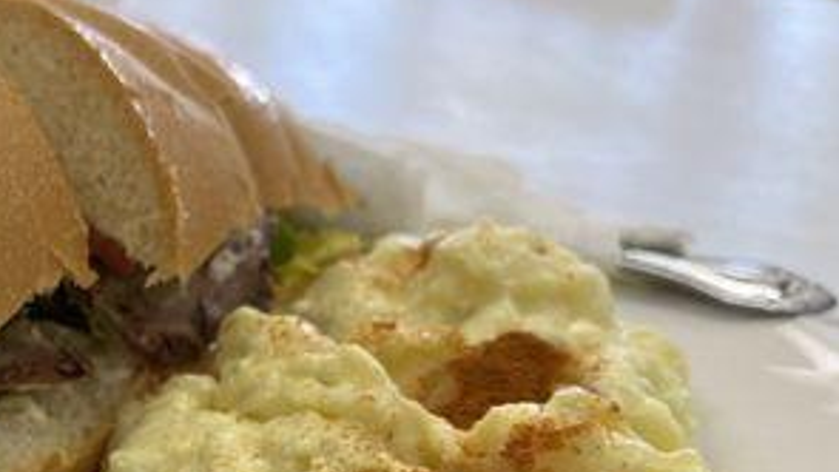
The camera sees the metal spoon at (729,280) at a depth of 0.475m.
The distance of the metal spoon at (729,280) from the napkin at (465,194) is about 0.061m.
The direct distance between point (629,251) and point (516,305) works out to 0.075m.
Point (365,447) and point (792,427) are 0.098m apart.
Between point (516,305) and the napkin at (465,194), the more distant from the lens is the napkin at (465,194).
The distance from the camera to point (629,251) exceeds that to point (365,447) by 0.112m.
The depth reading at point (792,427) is 0.429m.
